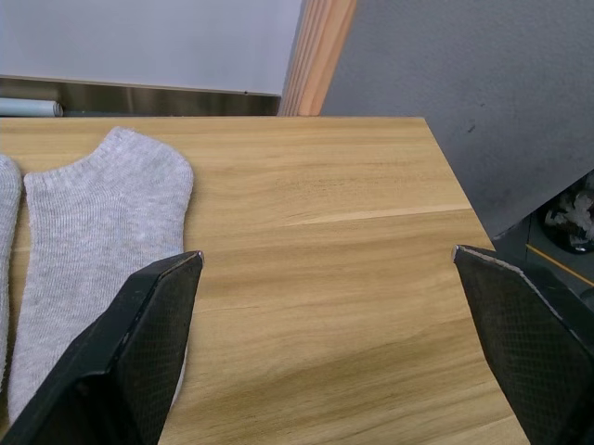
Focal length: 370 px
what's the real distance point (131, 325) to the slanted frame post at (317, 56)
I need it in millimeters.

About 240 millimeters, straight-line.

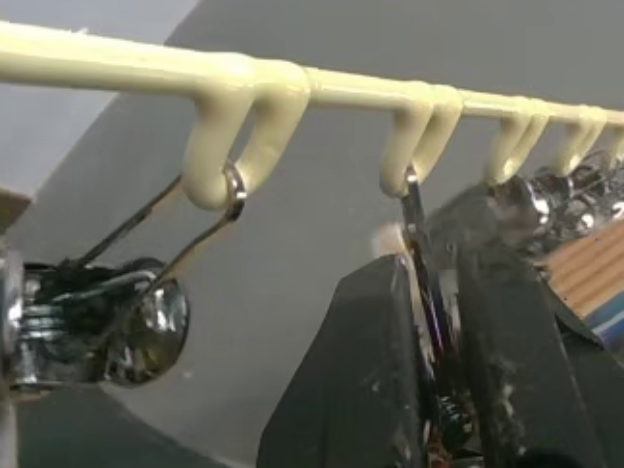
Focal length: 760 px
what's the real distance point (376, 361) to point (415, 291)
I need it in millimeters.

About 20 millimeters, straight-line.

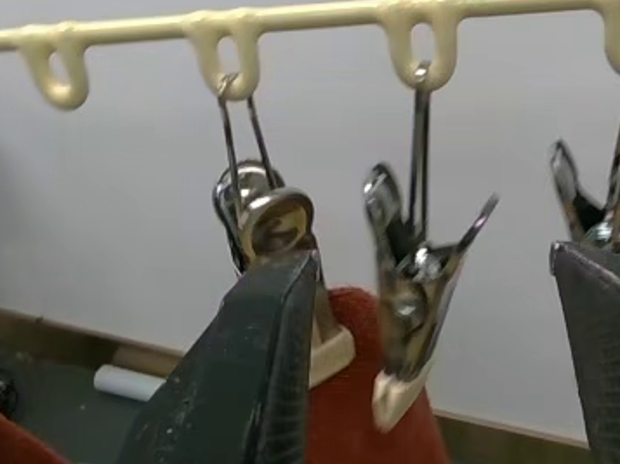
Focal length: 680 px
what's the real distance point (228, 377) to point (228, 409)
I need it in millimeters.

About 4 millimeters, straight-line.

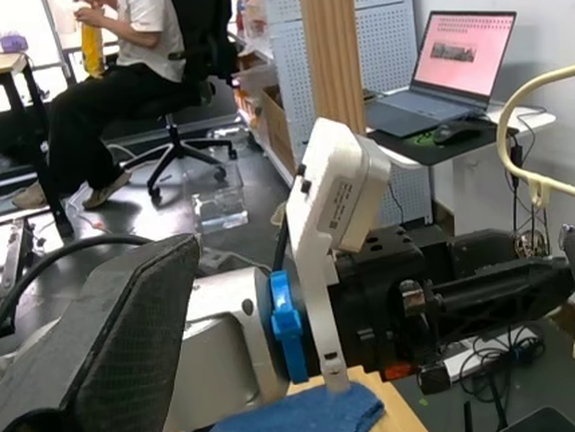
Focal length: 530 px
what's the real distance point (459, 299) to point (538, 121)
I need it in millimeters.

About 998 millimeters, straight-line.

